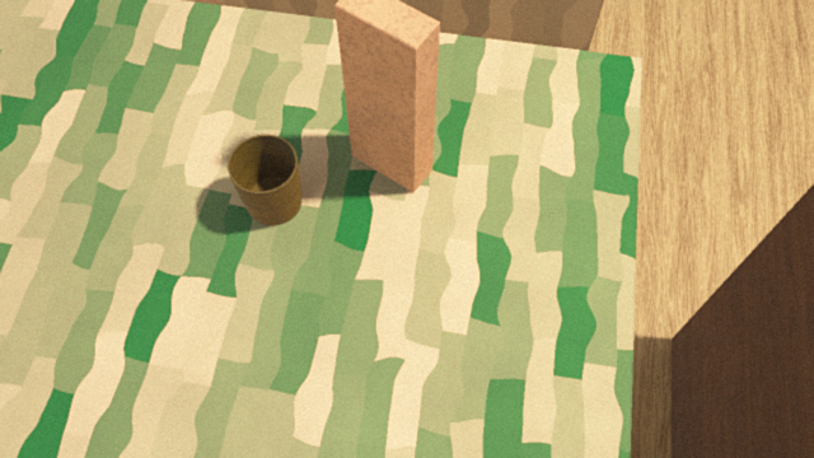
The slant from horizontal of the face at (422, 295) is 0°.
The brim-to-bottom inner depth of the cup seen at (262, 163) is 5 cm.
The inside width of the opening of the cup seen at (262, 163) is 5 cm.
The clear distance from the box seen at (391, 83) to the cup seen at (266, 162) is 5 cm.
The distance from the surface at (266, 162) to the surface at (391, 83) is 14 cm.
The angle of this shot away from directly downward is 27°.
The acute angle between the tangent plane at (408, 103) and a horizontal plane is 90°.
